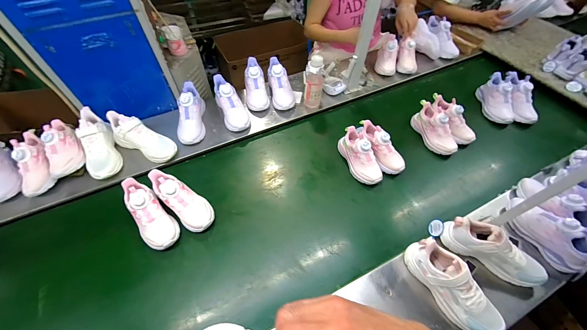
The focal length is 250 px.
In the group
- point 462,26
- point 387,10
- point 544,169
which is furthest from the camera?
point 387,10

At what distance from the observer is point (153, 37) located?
0.73 meters

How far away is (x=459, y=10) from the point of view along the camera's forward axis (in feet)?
4.34

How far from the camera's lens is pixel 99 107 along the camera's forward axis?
2.643ft

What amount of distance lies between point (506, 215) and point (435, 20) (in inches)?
39.82

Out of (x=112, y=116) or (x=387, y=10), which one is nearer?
(x=112, y=116)

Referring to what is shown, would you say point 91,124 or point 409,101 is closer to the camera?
point 91,124

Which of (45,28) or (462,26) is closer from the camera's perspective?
(45,28)

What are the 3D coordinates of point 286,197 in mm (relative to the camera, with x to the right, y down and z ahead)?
(-22, 104, 804)

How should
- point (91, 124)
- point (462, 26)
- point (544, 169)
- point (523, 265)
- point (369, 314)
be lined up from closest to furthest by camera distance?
point (369, 314), point (523, 265), point (91, 124), point (544, 169), point (462, 26)

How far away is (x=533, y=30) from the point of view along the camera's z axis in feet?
4.53

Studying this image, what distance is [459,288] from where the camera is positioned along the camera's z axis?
21.48 inches

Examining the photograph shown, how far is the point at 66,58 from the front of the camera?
67.1 centimetres

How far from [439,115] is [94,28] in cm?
105.9

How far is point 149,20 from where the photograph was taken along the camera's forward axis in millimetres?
691

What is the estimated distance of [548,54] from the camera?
115.0cm

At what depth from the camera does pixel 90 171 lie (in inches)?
28.98

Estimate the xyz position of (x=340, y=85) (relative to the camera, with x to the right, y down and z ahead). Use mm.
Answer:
(187, -314, 994)

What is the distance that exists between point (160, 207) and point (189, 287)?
225 mm

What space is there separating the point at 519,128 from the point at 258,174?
40.53 inches

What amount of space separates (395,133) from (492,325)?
2.056 ft

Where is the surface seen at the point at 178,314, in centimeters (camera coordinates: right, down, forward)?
(-28.2, 37.0, 62.0)

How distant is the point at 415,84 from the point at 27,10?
1276 mm
